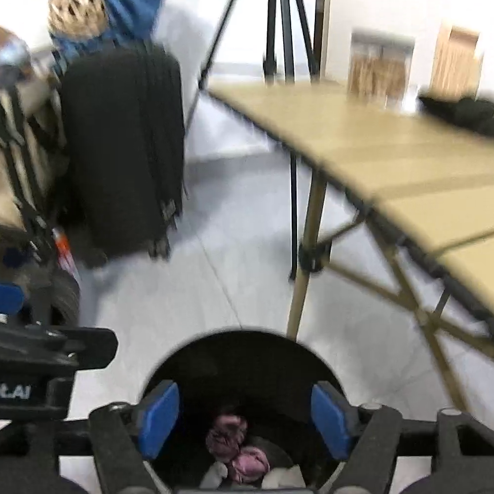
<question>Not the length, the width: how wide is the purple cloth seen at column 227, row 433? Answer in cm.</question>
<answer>5.3 cm</answer>
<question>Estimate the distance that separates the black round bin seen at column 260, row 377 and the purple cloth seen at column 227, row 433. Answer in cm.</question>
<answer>12.6 cm</answer>
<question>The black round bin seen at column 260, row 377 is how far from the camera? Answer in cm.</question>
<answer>48.7 cm</answer>
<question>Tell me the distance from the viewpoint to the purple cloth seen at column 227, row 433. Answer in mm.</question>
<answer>543 mm</answer>
